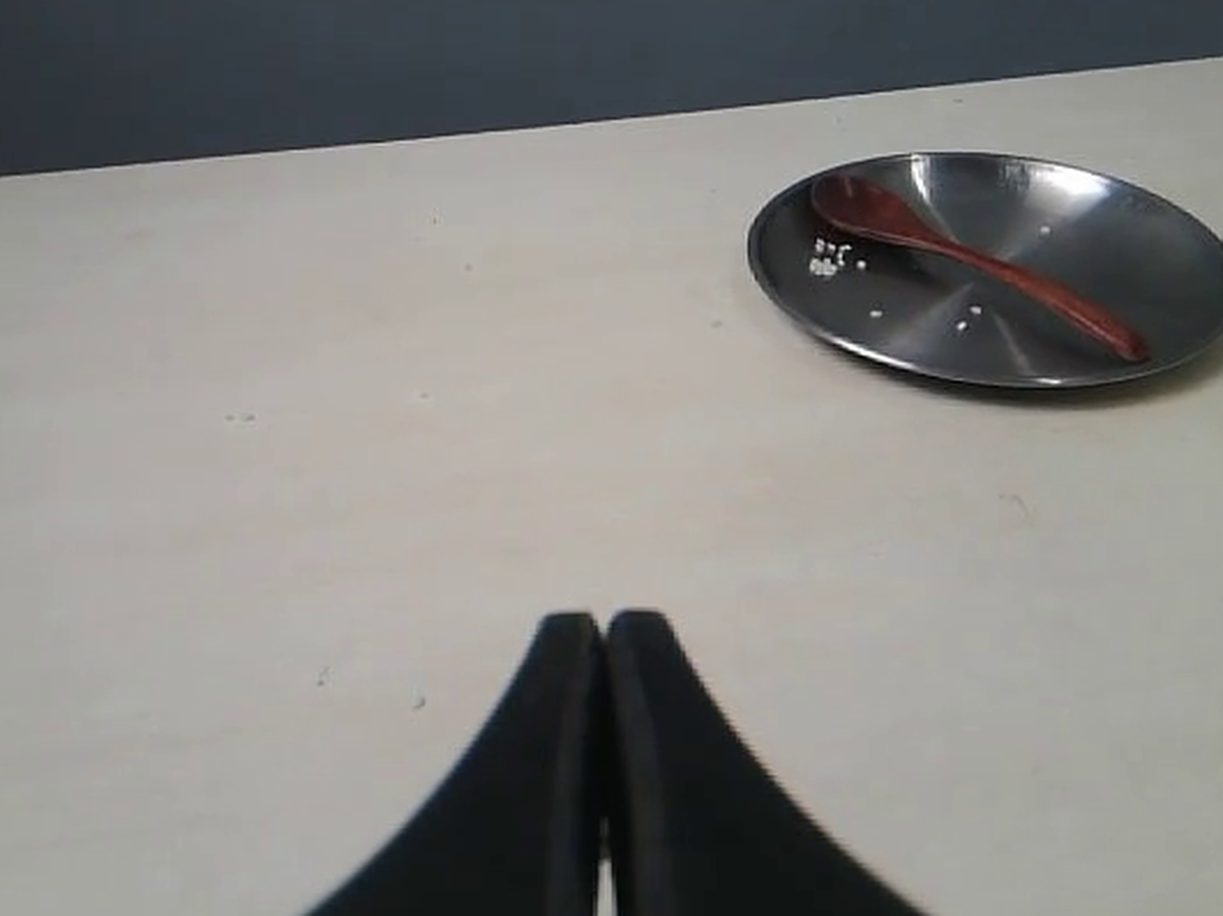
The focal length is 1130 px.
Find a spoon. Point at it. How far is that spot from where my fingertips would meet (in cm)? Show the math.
Where the fingertips would meet: at (604, 698), depth ≈ 12.0 cm
Spoon: at (852, 204), depth ≈ 52.8 cm
Ahead = object depth - fingertip depth = 52.8 - 12.0 = 40.8 cm
Right of the fingertips ≈ 12.1 cm
Down from the fingertips ≈ -12.1 cm
Total distance = sqrt(ahead^2 + right^2 + down^2) = sqrt(40.8^2 + 12.1^2 + (-12.1)^2) = 44.2 cm
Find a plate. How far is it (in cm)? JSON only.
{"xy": [912, 310], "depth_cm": 47.2}
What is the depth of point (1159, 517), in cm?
37.1
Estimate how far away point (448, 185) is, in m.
0.597
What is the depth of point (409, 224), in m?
0.562
